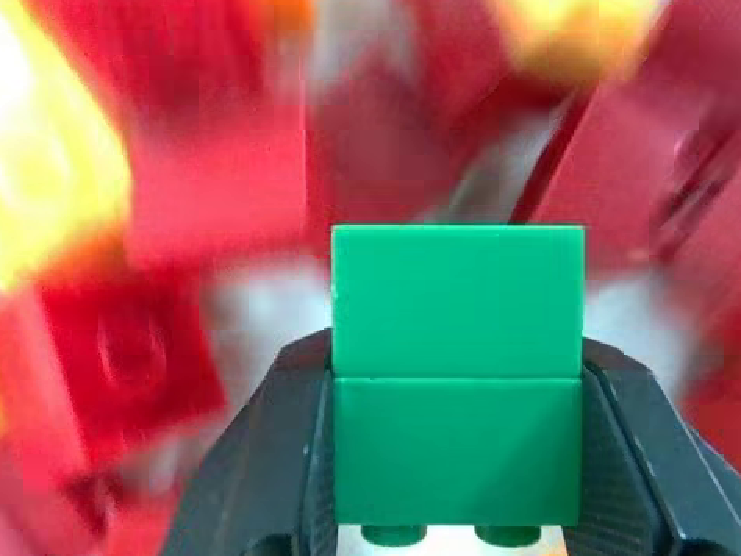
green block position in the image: <458, 369>
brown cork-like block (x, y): Not in frame.
